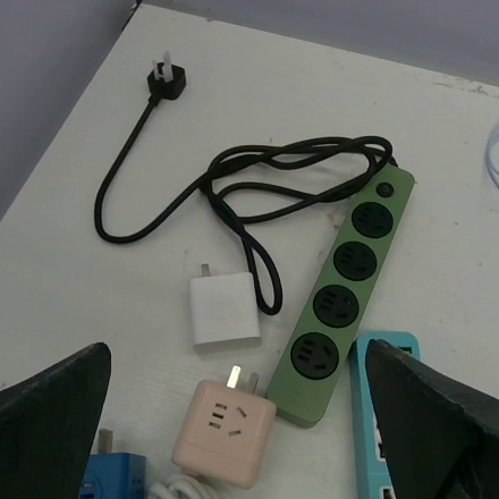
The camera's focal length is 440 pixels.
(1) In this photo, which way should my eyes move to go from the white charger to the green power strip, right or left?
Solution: right
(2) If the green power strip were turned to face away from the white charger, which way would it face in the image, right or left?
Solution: right
